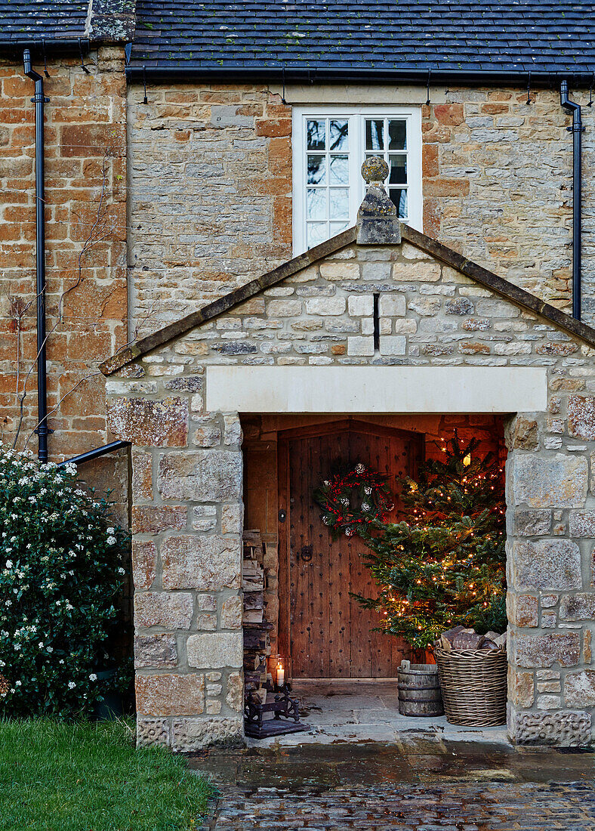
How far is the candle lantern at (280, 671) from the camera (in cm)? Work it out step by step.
Endpoints: (279, 659), (281, 687)
Physical size ≈ 23.0 cm
Apparent size = √((281 - 279)² + (687 - 659)²) = 28 px
Focal length ≈ 850 px
Depth = focal length × physical size / apparent size = 850 × 23.0 / 28 = 698.2 cm
